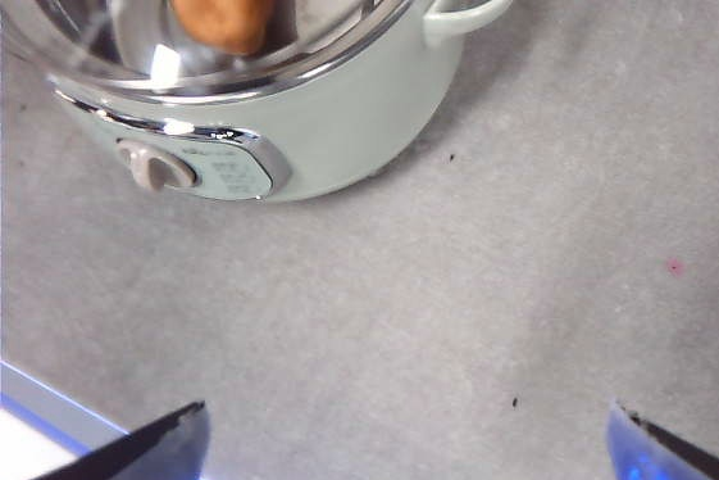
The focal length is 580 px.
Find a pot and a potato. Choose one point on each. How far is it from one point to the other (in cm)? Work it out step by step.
Pot: at (347, 128), depth ≈ 30.3 cm
Potato: at (224, 19), depth ≈ 29.6 cm
Offset in the image plane ≈ 8.2 cm
Depth offset = 30.3 − 29.6 = 0.7 cm
Total distance = √(offset in the image plane² + depth offset²) = √(8.2² + 0.7²) = 8.2 cm
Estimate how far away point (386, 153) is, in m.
0.350
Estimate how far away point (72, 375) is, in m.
0.374
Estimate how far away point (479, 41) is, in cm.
40.8
